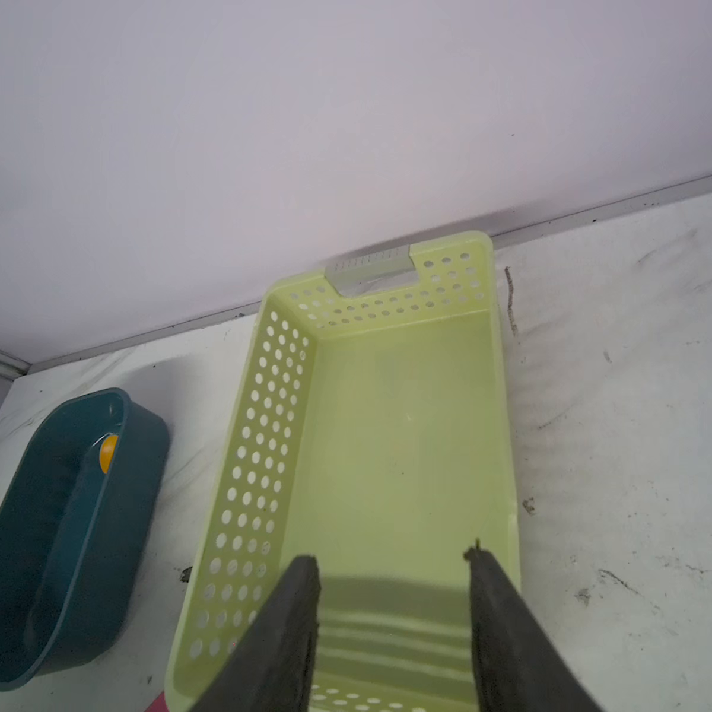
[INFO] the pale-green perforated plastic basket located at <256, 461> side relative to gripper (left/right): Left
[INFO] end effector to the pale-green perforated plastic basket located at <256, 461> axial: 19.1 cm
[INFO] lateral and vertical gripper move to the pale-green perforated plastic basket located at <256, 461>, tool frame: 10.3 cm to the left, then 13.9 cm down
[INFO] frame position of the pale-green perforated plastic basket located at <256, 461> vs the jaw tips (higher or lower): Higher
